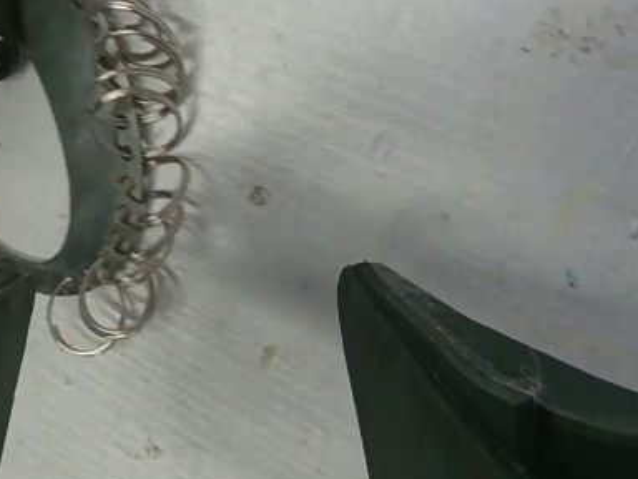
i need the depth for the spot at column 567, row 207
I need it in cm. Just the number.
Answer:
16.1
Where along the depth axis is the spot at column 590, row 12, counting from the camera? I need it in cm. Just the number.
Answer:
14.8
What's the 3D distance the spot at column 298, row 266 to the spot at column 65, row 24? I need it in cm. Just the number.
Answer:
8.7
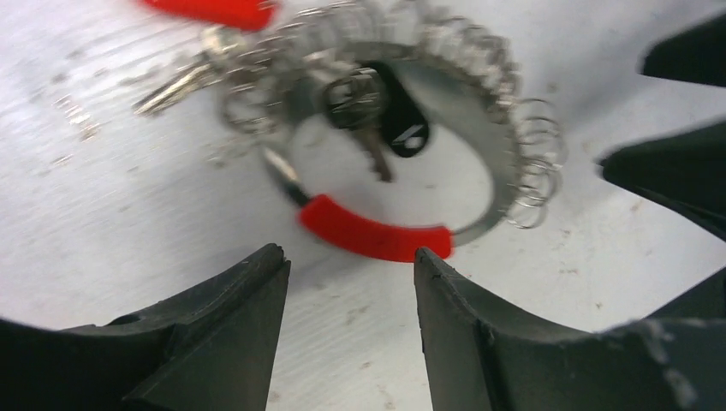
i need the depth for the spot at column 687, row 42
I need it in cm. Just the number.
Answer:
15.6
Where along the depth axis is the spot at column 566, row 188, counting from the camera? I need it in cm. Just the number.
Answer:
20.9
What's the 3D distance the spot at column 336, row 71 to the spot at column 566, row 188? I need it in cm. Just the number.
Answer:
14.7
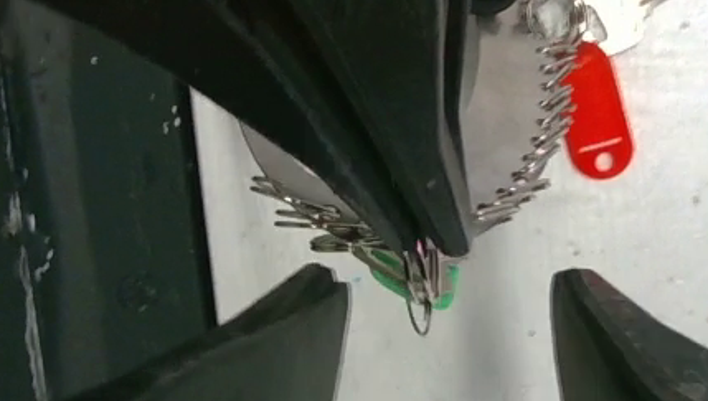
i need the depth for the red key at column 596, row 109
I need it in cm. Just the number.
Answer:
23.9
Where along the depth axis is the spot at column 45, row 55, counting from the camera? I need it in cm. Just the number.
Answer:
26.7
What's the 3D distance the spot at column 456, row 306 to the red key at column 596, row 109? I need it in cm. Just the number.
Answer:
8.5
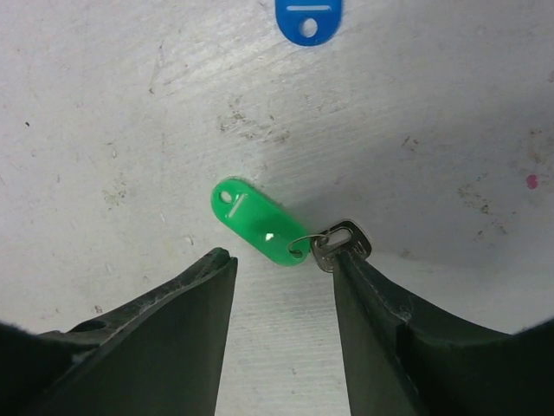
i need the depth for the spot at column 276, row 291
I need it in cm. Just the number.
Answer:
17.8
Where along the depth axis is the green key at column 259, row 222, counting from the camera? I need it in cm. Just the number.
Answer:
16.2
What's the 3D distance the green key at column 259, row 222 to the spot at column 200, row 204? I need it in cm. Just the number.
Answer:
2.9
